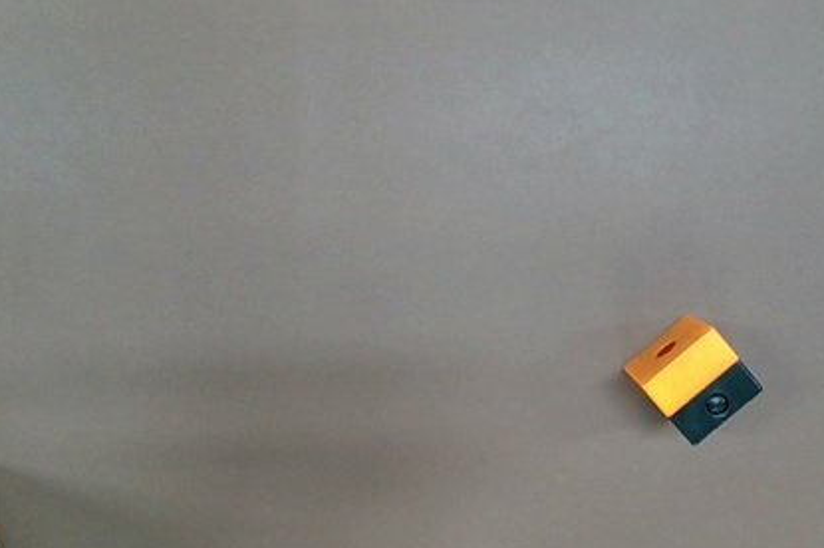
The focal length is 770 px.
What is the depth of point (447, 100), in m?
0.636
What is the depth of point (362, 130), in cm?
63.8
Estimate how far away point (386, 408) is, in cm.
66.8
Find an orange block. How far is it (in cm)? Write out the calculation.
Location: (689, 356)
Edges: (647, 391), (717, 333)
Apparent size = sqrt((717 - 647)**2 + (391 - 333)**2) = 91 px
Actual size ~ 7.0 cm
Depth = focal length * actual size / apparent size = 770 * 7.0 / 91 = 59.2 cm
